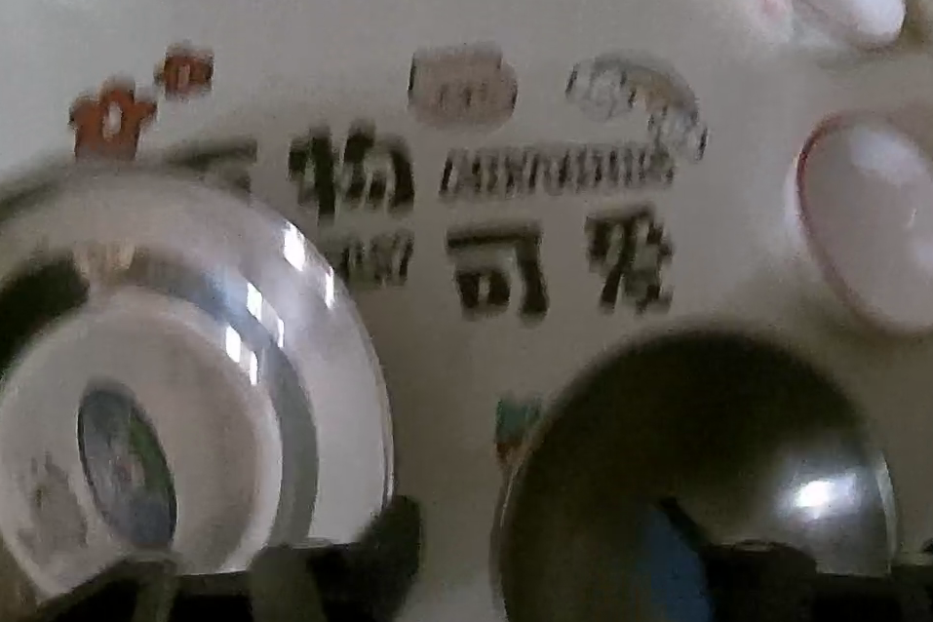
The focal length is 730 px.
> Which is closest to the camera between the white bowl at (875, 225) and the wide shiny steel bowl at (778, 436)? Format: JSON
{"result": "wide shiny steel bowl"}
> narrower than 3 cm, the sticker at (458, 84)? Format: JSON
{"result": false}
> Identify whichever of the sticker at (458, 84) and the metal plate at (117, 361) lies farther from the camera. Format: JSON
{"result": "sticker"}
